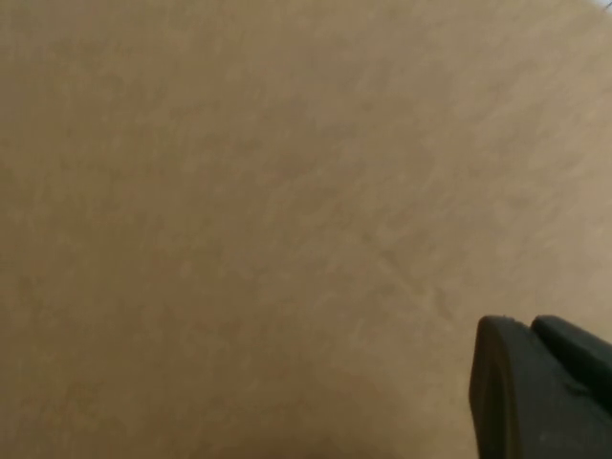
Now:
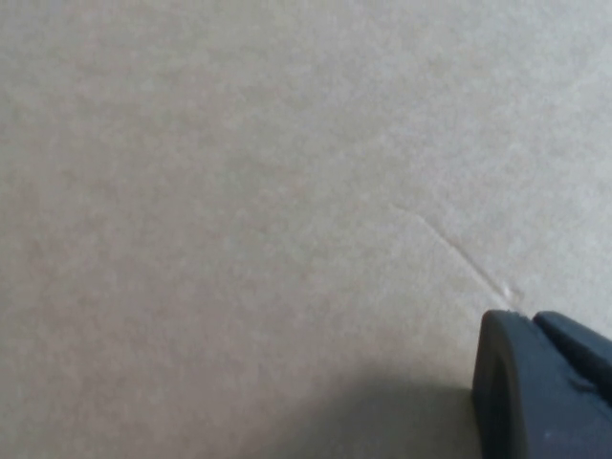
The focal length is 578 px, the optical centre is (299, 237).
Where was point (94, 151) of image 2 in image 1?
[89, 207]
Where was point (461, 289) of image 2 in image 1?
[389, 301]
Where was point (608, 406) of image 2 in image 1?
on the gripper
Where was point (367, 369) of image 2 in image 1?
[311, 369]
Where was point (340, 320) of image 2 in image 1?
[290, 332]
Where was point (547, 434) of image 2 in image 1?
on the gripper
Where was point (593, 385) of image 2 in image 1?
on the gripper
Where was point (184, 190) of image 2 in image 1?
[161, 234]
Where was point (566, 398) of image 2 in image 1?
on the gripper
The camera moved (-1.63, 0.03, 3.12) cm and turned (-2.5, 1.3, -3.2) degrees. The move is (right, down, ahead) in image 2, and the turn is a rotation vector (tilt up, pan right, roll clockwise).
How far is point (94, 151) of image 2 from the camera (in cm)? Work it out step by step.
Match in image 1: (89, 207)
Lens distortion: small
Without the rotation = (89, 207) rotated by (2.5, -1.3, 3.2) degrees = (76, 169)
Disparity in x = 76 − 94 = -18 px
Pixels from centre = 76 − 299 = -223 px
Depth = (focal length × move right − pixels from centre × move ahead) / disparity = (578 × (-1.63) − (-223) × 3.12) / (-18) = (-942.14 − (-695.76)) / (-18) = -246.38 / (-18) = 13.7 cm
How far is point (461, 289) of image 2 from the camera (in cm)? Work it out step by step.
Match in image 1: (389, 301)
Lens distortion: small
Without the rotation = (389, 301) rotated by (2.5, -1.3, 3.2) degrees = (372, 280)
Disparity in x = 372 − 461 = -89 px
Pixels from centre = 372 − 299 = 73 px
Depth = (focal length × move right − pixels from centre × move ahead) / disparity = (578 × (-1.63) − 73 × 3.12) / (-89) = (-942.14 − 227.76) / (-89) = -1169.9 / (-89) = 13.1 cm
